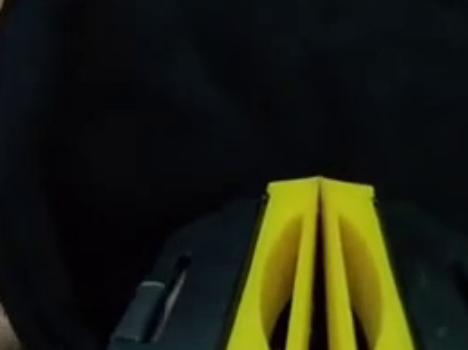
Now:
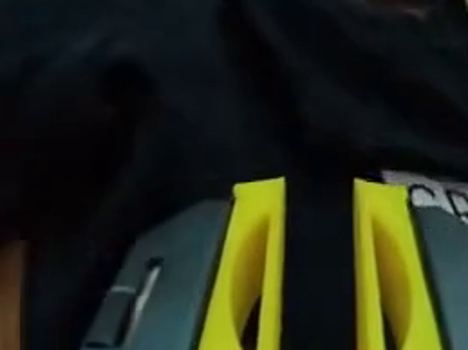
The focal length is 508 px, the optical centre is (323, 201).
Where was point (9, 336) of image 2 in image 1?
out of view
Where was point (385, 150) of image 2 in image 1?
out of view
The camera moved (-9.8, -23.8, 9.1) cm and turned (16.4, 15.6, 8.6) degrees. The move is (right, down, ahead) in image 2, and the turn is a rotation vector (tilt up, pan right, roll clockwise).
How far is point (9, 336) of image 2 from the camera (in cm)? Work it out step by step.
Match in image 1: out of view, so can't triangulate
Depth ≈ 18.5 cm
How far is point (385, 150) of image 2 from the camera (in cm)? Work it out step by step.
Match in image 1: out of view, so can't triangulate
Depth ≈ 35.6 cm
